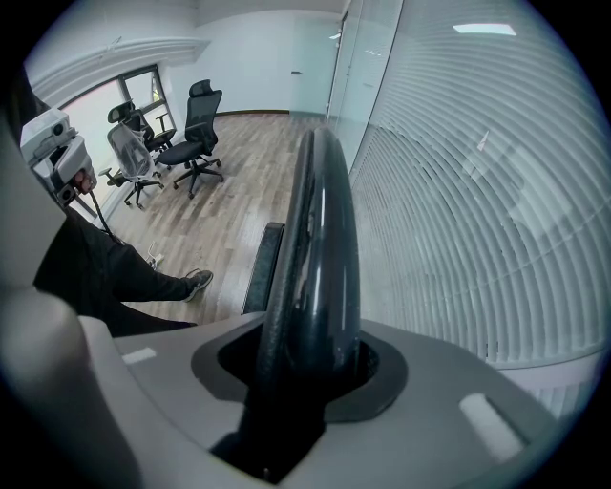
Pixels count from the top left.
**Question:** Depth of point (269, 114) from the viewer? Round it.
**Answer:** That's 2.63 m.

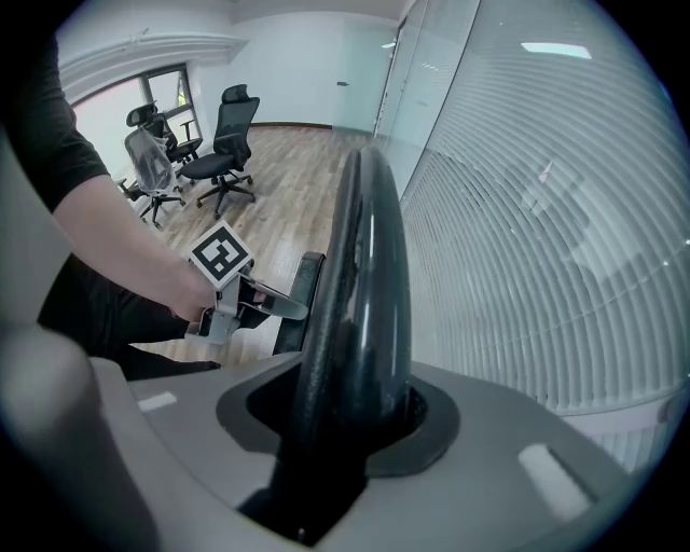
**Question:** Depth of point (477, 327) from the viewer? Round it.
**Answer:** That's 0.38 m.

